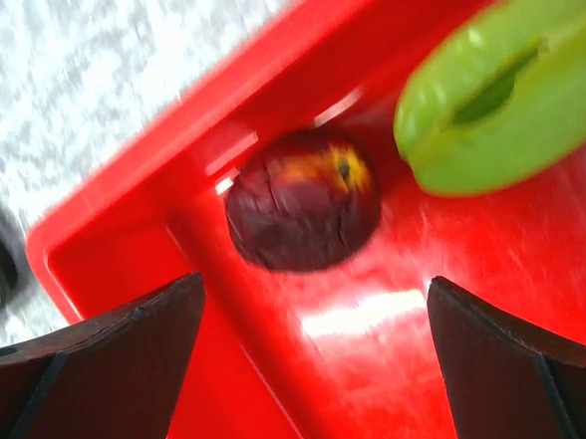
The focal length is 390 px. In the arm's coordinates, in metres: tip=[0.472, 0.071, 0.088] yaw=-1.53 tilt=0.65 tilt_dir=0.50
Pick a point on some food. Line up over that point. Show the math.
Food: pixel (530, 79)
Spot straight below the gripper: (326, 270)
Gap right in the picture ≈ 0.068 m
Gap up in the picture ≈ 0.073 m
Picture right, in the arm's axes = (cos(yaw), sin(yaw)) = (cos(-1.53), sin(-1.53)) = (0.041, -0.999)
Picture up, in the arm's axes = (-sin(yaw), cos(yaw)) = (0.999, 0.041)
Move = gap right × picture right + gap up × picture up = 0.068 × (0.041, -0.999) + 0.073 × (0.999, 0.041) = (0.076, -0.065) m
New position = tip + move = (0.472, 0.071) + (0.076, -0.065) = (0.548, 0.006) m
Length of the move = √(0.076² + (-0.065)²) = 0.100 m
Lined up to begin with (within 0.02 m)? 0.100 ≥ 0.02, so no
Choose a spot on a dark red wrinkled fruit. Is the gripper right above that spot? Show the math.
Dark red wrinkled fruit: pixel (304, 199)
Spot straight below the gripper: (326, 270)
Gap right in the picture ≈ -0.005 m
Gap up in the picture ≈ 0.032 m
Picture right, in the arm's axes = (cos(yaw), sin(yaw)) = (cos(-1.53), sin(-1.53)) = (0.041, -0.999)
Picture up, in the arm's axes = (-sin(yaw), cos(yaw)) = (0.999, 0.041)
Move = gap right × picture right + gap up × picture up = -0.005 × (0.041, -0.999) + 0.032 × (0.999, 0.041) = (0.032, 0.006) m
New position = tip + move = (0.472, 0.071) + (0.032, 0.006) = (0.504, 0.077) m
Length of the move = √(0.032² + 0.006²) = 0.033 m
Lined up (within 0.02 m)? 0.033 ≥ 0.02, so no
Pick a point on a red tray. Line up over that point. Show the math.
Red tray: pixel (313, 380)
Spot straight below the gripper: (326, 270)
Gap right in the picture ≈ -0.029 m
Gap up in the picture ≈ -0.099 m
Picture right, in the arm's axes = (cos(yaw), sin(yaw)) = (cos(-1.53), sin(-1.53)) = (0.041, -0.999)
Picture up, in the arm's axes = (-sin(yaw), cos(yaw)) = (0.999, 0.041)
Move = gap right × picture right + gap up × picture up = -0.029 × (0.041, -0.999) + (-0.099) × (0.999, 0.041) = (-0.100, 0.025) m
New position = tip + move = (0.472, 0.071) + (-0.100, 0.025) = (0.372, 0.096) m
Length of the move = √((-0.100)² + 0.025²) = 0.103 m
Lined up to begin with (within 0.02 m)? 0.103 ≥ 0.02, so no
